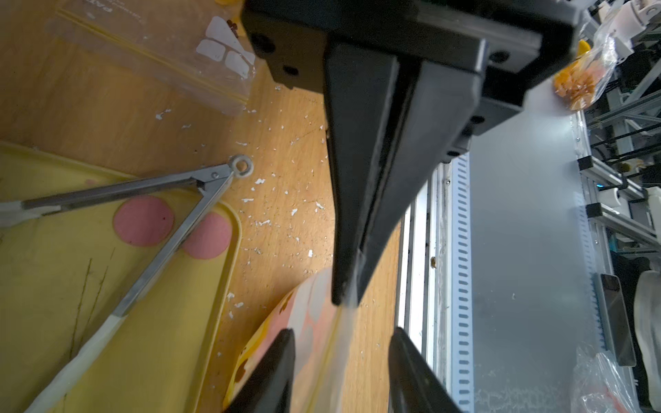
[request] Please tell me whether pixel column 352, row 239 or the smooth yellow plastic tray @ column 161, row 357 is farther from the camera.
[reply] The smooth yellow plastic tray @ column 161, row 357 is further away.
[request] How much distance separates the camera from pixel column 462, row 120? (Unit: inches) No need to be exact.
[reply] Its depth is about 3 in.
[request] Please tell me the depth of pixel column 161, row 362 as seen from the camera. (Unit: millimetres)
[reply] 195 mm.
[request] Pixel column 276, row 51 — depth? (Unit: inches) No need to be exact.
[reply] 3 in, roughly.
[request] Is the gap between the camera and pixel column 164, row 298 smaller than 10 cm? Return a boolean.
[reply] false
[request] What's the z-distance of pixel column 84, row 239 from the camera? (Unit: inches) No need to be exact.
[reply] The depth is 8 in.
